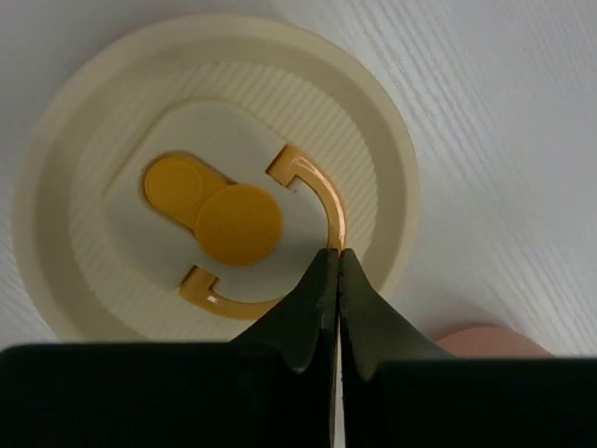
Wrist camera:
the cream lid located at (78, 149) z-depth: 4.9 in.
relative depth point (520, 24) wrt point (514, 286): -1.8 in.
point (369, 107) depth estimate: 5.6 in.
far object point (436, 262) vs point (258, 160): Point (436, 262).
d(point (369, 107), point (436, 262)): 4.7 in.
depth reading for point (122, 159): 5.1 in.
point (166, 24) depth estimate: 4.7 in.
